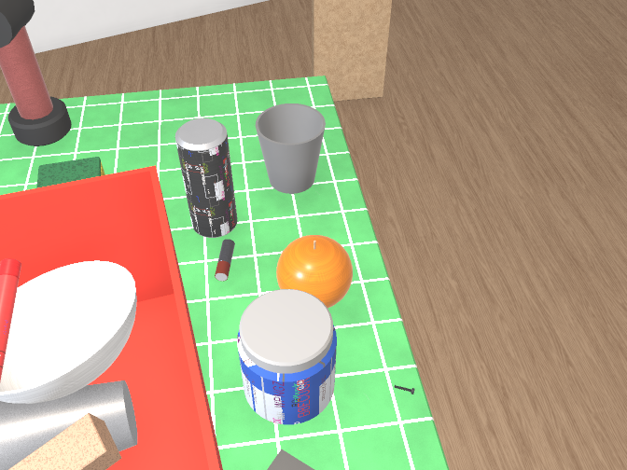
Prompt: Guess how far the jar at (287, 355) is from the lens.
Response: I'd estimate 49.1 centimetres.

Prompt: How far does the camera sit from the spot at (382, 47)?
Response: I'd say 225.4 centimetres.

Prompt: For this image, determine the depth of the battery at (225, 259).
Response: 67.3 centimetres from the camera.

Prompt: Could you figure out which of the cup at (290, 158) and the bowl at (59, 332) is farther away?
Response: That's the cup.

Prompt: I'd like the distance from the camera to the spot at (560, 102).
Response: Roughly 238.9 centimetres from the viewpoint.

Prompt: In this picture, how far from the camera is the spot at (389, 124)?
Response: Maybe 229.0 centimetres.

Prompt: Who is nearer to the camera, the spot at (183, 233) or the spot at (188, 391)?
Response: The spot at (188, 391) is nearer the lens.

